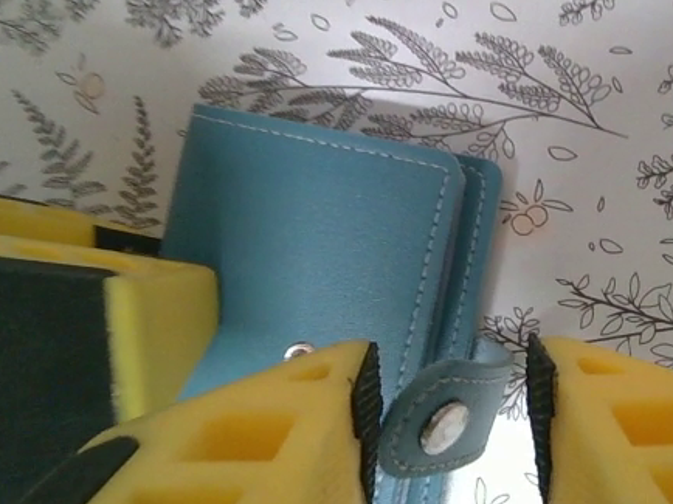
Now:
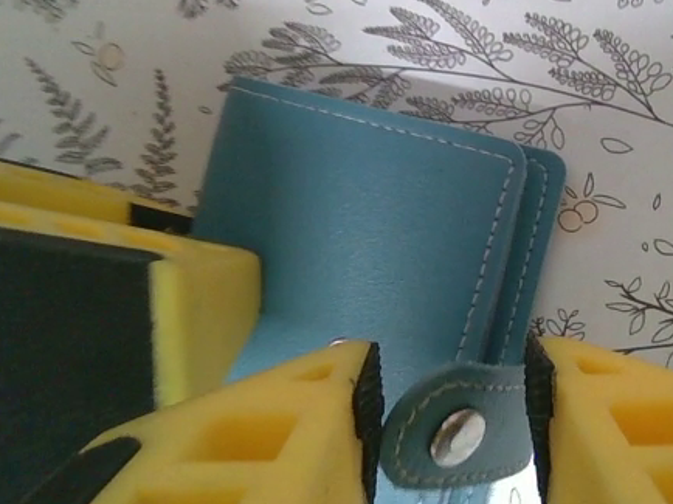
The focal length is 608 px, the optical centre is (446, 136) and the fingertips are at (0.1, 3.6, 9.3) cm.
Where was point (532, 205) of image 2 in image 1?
[472, 210]
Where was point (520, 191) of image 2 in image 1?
[459, 197]
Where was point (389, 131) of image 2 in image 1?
[336, 148]
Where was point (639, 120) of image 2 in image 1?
[583, 129]
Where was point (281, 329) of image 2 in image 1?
[241, 336]
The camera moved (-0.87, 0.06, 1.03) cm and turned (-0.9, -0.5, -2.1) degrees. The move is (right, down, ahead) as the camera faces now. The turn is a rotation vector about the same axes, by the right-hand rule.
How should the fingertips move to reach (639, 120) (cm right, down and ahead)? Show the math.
Same point in image 1: (583, 129)
Lens distortion: small
With the camera's turn undone = (583, 129) rotated by (0.9, 0.5, 2.1) degrees = (589, 125)
Shift in x = 589 - 639 = -50 px
Pixels from centre = 589 - 446 = 143 px
Depth = (focal length * move right - pixels from centre * move ahead) / shift = (608 * (-0.87) - 143 * 1.03) / (-50) = (-528.96 - 147.29) / (-50) = -676.25 / (-50) = 13.5 cm
Right of the camera = (x - centre x) * depth / focal length = (639 - 446) * 13.5 / 608 = 4.3 cm
Down from the camera = (y - centre y) * depth / focal length = (120 - 136) * 13.5 / 608 = -0.4 cm
Offset = (right, down, depth) - fingertips = (4.3, -0.4, 13.5) - (0.1, 3.6, 9.3) = (4.2, -4.0, 4.2) cm
If I closed now, would that point be between the fingertips? no
